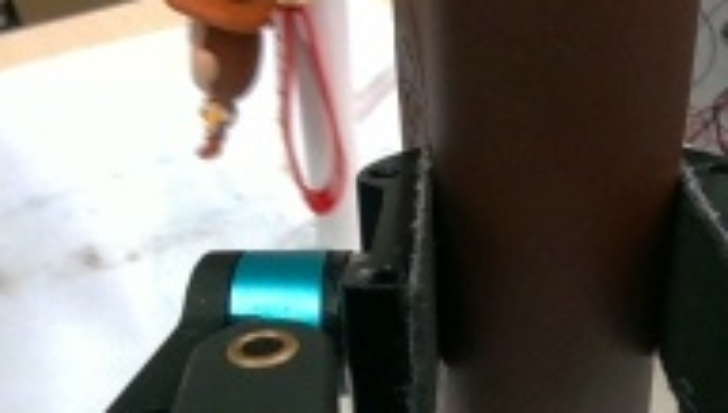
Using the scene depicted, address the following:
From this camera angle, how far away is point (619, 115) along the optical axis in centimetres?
9.1

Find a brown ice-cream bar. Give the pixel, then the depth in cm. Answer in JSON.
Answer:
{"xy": [547, 96], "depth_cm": 9.0}

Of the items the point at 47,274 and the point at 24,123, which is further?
the point at 24,123

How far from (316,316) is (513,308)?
2.9 cm

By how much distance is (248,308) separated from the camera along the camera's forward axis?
8.9 cm

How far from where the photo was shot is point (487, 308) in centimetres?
10.6

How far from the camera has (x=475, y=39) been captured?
0.091m

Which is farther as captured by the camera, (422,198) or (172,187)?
(172,187)

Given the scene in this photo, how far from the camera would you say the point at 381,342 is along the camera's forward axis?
0.269 feet

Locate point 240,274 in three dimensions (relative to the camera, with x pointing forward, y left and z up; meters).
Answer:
(0.092, 0.013, -0.008)

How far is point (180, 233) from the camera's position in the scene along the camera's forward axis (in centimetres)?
38.1

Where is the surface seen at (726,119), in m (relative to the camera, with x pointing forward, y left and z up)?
(1.574, -0.721, 0.176)

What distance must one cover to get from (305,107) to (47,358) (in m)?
0.149

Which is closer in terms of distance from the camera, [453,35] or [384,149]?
[453,35]

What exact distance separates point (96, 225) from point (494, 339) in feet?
1.030

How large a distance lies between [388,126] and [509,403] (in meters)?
0.330

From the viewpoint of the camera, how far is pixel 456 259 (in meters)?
0.106

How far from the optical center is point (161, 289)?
0.355 m
